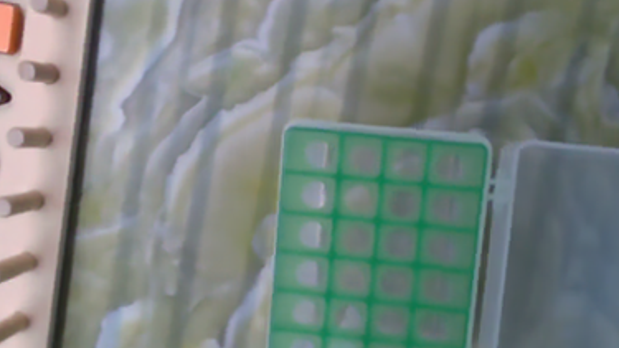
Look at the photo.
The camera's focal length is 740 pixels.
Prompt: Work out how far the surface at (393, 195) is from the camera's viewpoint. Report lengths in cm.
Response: It's 30.3 cm away.

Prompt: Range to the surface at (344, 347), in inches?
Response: I'd say 12.3 in.

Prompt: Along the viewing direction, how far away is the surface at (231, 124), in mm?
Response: It's 446 mm away.

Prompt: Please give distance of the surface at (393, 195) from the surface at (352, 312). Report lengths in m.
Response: approx 0.053 m

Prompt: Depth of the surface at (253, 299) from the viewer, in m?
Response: Its depth is about 0.453 m.

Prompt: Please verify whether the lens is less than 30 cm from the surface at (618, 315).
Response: Nope

